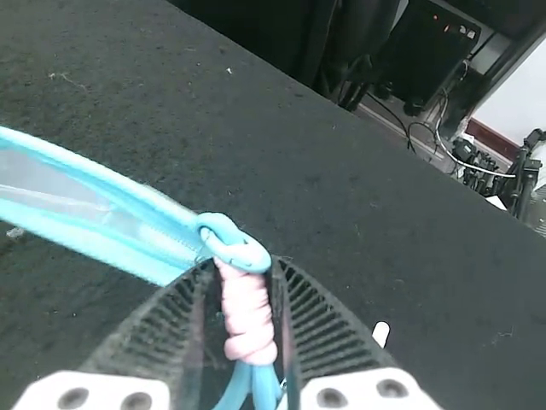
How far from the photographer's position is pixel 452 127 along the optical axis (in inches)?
68.94

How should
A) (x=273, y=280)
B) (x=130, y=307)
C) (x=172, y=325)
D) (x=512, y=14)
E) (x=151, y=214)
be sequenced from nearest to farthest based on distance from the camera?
(x=172, y=325)
(x=273, y=280)
(x=151, y=214)
(x=130, y=307)
(x=512, y=14)

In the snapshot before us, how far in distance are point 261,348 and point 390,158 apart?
35.0 centimetres

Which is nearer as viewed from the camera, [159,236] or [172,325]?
[172,325]

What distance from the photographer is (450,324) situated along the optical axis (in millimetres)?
345

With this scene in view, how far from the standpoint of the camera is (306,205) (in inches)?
14.76

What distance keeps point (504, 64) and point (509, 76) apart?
0.166 ft

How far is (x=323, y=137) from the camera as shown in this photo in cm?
42.5

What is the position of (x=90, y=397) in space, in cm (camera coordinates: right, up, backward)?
(-3.3, -3.6, -7.2)

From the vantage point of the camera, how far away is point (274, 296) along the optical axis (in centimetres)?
12.2

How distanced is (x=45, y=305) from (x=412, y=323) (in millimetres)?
294

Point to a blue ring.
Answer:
(236,243)

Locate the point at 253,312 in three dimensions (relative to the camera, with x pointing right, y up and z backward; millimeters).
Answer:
(-5, -36, -124)

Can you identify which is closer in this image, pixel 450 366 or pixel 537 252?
pixel 450 366

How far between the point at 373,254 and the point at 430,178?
126 mm

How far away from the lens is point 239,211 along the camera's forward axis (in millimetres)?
356

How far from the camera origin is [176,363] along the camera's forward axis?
0.085 m

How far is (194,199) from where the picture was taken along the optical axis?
1.155 feet
